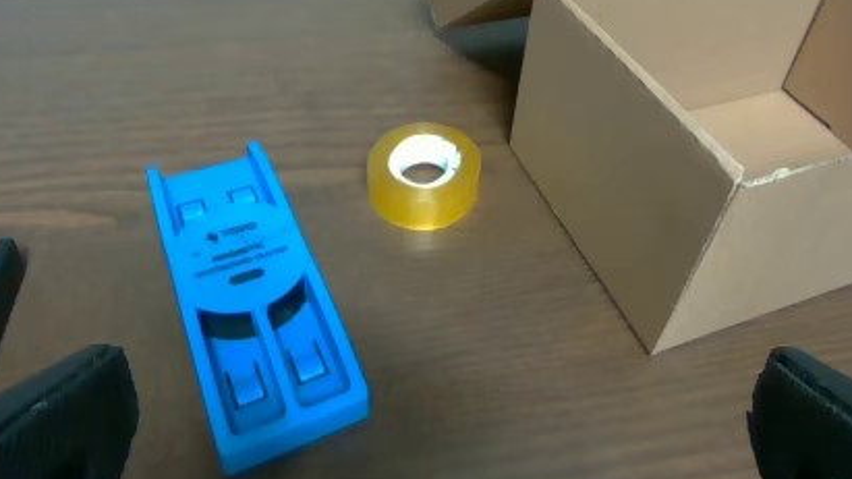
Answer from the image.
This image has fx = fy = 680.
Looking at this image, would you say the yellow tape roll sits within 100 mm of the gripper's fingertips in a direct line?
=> no
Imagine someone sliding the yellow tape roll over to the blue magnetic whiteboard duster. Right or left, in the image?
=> left
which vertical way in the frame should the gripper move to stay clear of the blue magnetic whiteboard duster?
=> up
